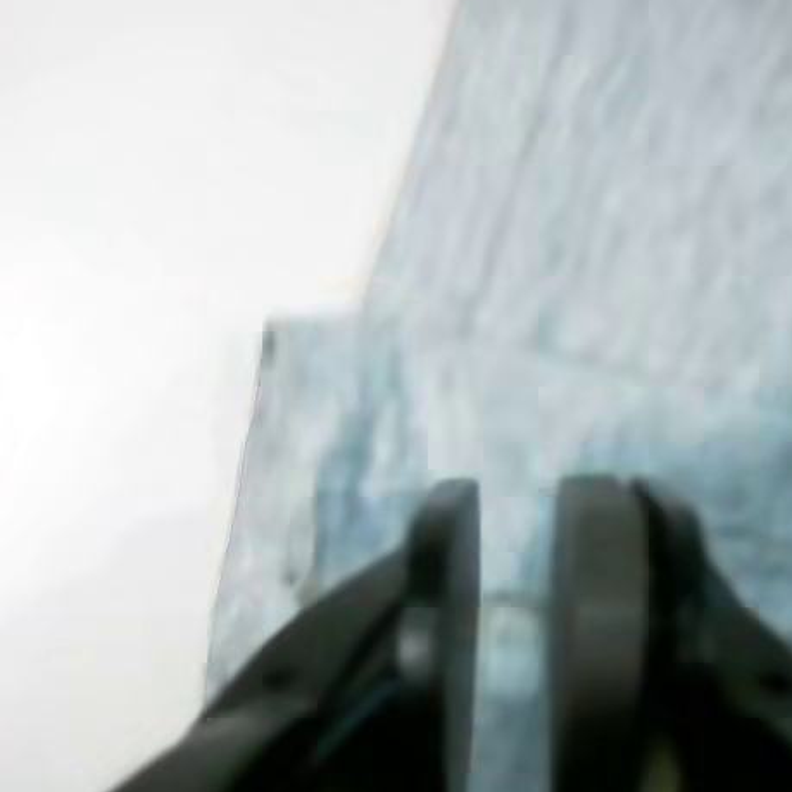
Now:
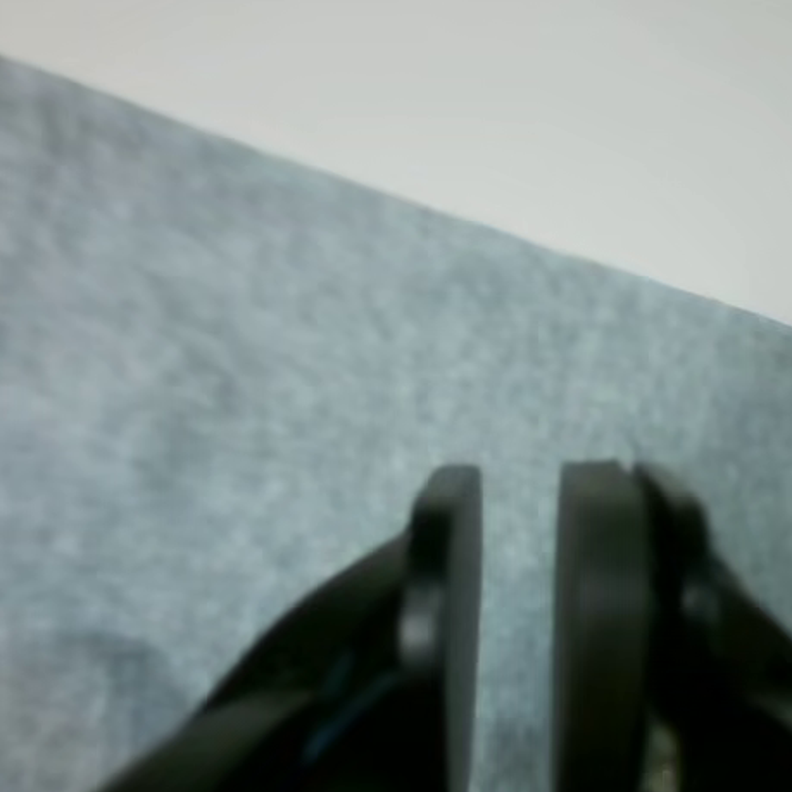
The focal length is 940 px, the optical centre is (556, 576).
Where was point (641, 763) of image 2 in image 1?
on the gripper
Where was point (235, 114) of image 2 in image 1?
out of view
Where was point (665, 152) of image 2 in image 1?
out of view
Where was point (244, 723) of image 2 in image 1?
on the gripper
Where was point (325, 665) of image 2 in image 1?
on the gripper
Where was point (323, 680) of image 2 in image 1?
on the gripper
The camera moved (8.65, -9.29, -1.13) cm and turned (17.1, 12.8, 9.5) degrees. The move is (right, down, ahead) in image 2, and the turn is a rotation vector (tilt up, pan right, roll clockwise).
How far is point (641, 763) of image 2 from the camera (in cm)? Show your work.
Same point in image 1: it moves with the camera, so can't triangulate
Depth by eye ~ 9.8 cm
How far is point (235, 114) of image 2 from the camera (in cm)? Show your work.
Same point in image 1: out of view, so can't triangulate
Depth by eye ~ 22.9 cm
